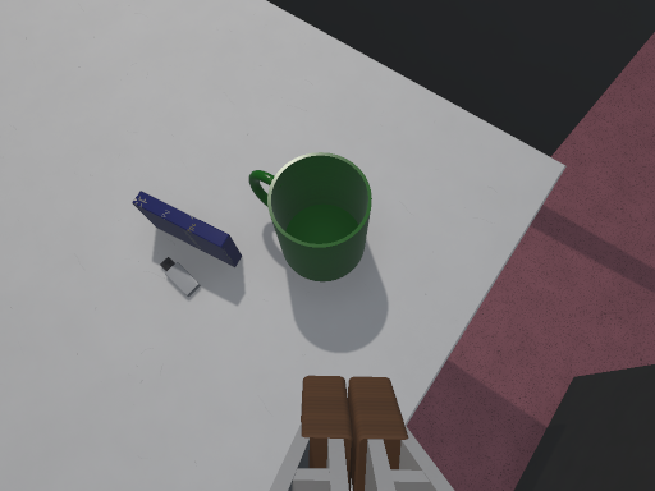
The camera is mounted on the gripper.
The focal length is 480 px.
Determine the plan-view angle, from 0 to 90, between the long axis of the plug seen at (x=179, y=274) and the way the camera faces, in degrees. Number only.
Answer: 43
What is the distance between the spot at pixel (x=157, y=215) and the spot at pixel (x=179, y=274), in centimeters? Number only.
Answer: 7.0
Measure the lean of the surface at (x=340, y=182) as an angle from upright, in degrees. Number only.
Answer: 0
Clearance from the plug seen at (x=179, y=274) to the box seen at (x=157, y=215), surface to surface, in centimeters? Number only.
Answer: 2.2
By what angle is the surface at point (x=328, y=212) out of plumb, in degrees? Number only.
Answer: 89
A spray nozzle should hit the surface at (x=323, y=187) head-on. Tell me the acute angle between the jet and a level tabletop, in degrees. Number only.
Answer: 0
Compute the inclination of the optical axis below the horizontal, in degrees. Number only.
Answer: 71
